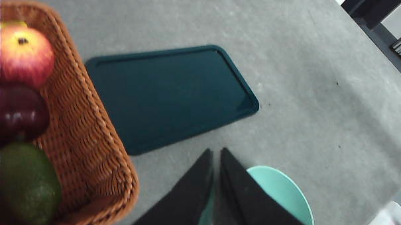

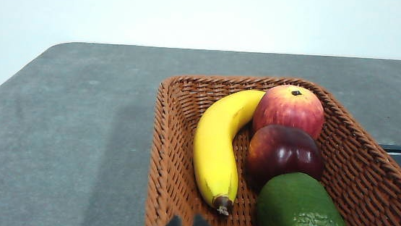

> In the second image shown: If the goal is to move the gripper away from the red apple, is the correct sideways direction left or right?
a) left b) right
a
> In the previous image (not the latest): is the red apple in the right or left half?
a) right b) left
b
